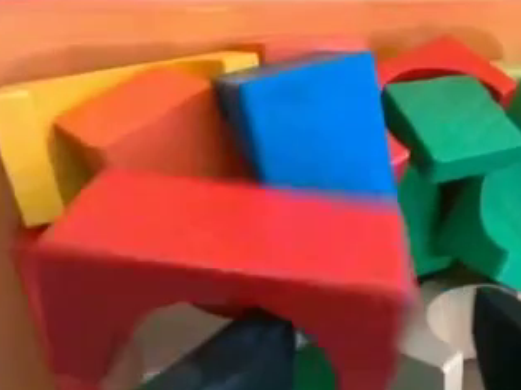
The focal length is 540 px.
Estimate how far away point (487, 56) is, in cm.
15.7
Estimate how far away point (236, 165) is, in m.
0.110
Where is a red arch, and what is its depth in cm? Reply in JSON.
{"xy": [229, 255], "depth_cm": 8.3}
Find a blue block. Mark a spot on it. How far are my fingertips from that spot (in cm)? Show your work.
Where the fingertips would meet: pixel (394, 313), depth ≈ 10.9 cm
Blue block: pixel (309, 120), depth ≈ 10.3 cm
Forward = object depth - fingertip depth = 10.3 - 10.9 = -0.6 cm
Right of the fingertips ≈ -1.7 cm
Down from the fingertips ≈ -3.8 cm
Distance = √(forward² + right² + down²) = √((-0.6)² + (-1.7)² + (-3.8)²) = 4.2 cm
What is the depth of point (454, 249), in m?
0.155
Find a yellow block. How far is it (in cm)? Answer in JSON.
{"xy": [25, 140], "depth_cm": 10.0}
